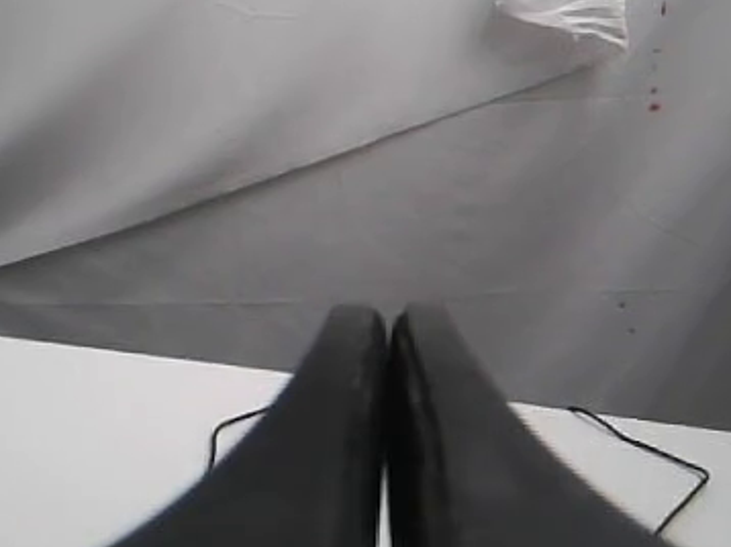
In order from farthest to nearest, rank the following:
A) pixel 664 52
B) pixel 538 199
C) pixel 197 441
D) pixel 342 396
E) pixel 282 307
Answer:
pixel 282 307 > pixel 538 199 > pixel 664 52 > pixel 197 441 > pixel 342 396

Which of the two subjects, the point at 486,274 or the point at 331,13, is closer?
the point at 331,13

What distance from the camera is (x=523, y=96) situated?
1170 millimetres

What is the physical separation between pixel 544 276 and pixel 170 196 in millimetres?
477

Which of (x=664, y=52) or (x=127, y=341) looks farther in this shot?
(x=127, y=341)

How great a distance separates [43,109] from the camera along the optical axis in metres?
1.247

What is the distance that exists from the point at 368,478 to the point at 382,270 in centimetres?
118.3

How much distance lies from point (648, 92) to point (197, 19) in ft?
1.778

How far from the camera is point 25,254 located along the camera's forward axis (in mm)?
1323

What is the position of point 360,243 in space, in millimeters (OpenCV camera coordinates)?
(-6, -37, 1260)

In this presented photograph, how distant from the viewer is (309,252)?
1.275 metres

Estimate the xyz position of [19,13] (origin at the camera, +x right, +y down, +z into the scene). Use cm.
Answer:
(-42.4, -31.8, 121.3)

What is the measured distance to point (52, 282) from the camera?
134.4cm

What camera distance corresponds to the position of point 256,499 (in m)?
0.076

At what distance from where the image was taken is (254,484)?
0.256 feet

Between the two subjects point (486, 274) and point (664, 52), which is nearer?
point (664, 52)

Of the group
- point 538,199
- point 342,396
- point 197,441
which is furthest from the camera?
point 538,199

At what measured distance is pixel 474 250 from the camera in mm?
1239

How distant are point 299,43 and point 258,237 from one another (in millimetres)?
255

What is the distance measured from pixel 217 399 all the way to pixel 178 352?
655mm

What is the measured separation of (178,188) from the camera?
4.160ft

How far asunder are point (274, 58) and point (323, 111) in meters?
0.087

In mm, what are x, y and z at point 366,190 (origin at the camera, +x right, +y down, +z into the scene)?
(1, -102, 1236)
